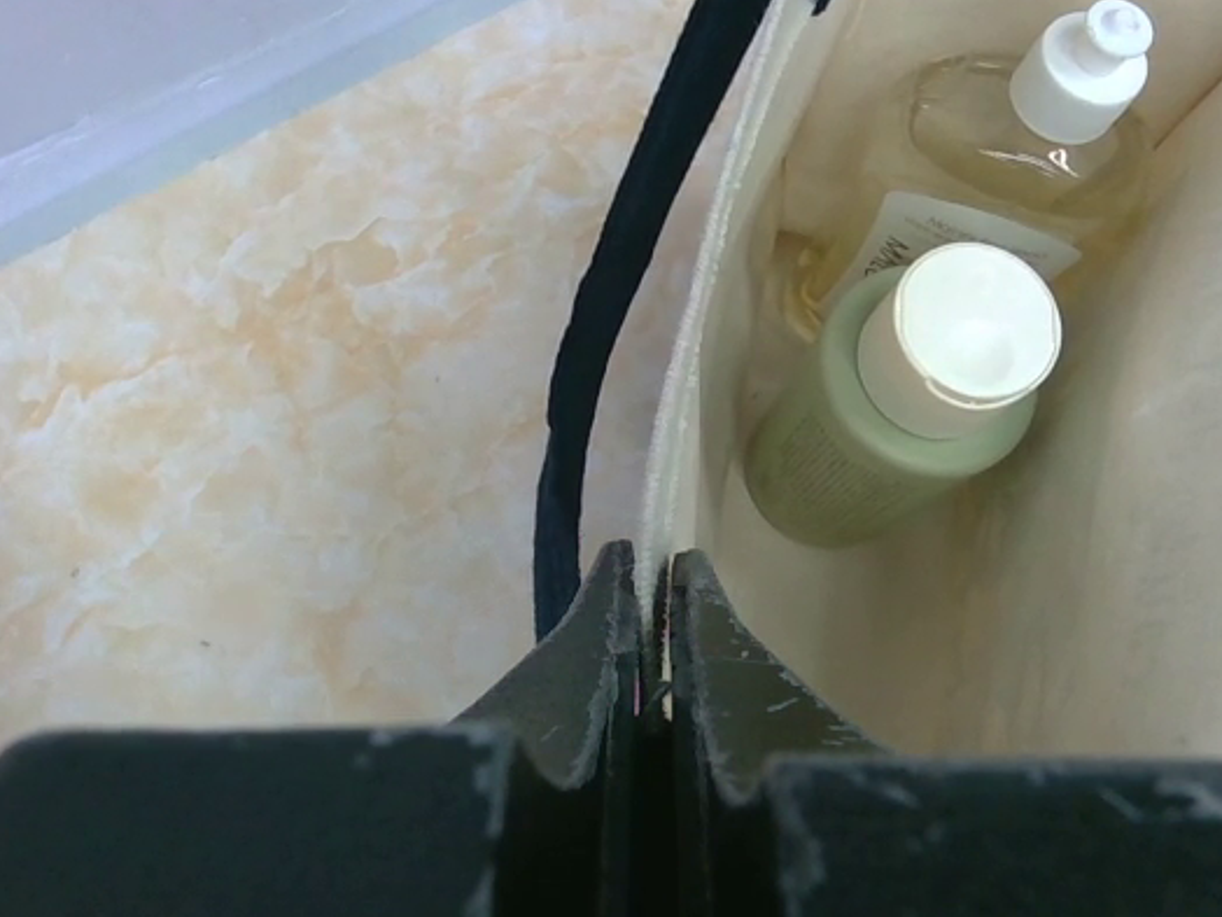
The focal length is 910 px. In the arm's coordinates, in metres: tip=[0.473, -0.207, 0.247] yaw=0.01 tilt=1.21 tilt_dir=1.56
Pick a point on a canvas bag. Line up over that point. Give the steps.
Canvas bag: pixel (1160, 582)
Going straight down, the gripper lands at: (634, 694)
Gap right in the picture: about 0.119 m
Gap up in the picture: about 0.011 m
Picture right, in the arm's axes = (cos(yaw), sin(yaw)) = (cos(0.01), sin(0.01)) = (1.000, 0.010)
Picture up, in the arm's axes = (-sin(yaw), cos(yaw)) = (-0.010, 1.000)
Move = gap right * picture right + gap up * picture up = 0.119 * (1.000, 0.010) + 0.011 * (-0.010, 1.000) = (0.119, 0.012) m
New position = tip + move = (0.473, -0.207) + (0.119, 0.012) = (0.592, -0.195) m
Length of the move = sqrt(0.119^2 + 0.012^2) = 0.120 m
Already lined up (within 0.02 m)? 0.120 >= 0.02, so no
